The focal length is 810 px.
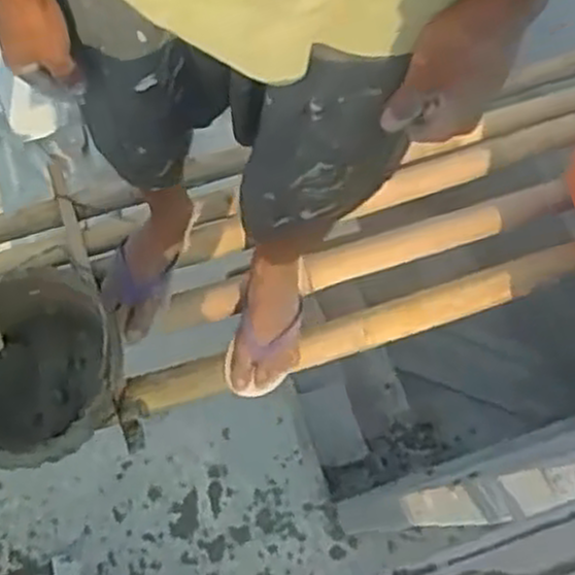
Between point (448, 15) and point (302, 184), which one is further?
point (302, 184)

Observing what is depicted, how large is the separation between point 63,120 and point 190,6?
2.226 meters

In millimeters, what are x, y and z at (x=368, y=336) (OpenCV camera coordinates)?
(129, 74, 1390)

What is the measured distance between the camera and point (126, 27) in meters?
0.678

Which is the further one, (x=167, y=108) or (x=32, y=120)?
(x=32, y=120)

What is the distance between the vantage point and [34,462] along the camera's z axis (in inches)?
41.69

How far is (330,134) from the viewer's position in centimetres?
73.8

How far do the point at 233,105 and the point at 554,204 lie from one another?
0.870m

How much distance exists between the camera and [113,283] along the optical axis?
4.266 ft

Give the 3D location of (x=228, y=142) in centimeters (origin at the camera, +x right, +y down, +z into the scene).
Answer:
(-9.5, -23.5, 129.6)

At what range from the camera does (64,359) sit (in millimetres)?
1225

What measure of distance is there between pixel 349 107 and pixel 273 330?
1.935 feet

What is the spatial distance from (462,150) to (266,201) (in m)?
0.768

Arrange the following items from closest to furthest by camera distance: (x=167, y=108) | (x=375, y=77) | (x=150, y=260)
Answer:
(x=375, y=77), (x=167, y=108), (x=150, y=260)

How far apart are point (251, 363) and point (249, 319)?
0.065m

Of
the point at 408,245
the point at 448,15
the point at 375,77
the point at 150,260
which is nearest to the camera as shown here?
the point at 448,15

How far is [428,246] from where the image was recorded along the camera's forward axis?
146.3cm

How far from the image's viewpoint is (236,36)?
593mm

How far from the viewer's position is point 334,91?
667 mm

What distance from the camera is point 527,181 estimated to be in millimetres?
1487

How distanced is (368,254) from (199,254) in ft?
0.987

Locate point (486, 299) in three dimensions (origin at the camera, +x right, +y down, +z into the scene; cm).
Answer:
(32.1, 1.2, 139.5)
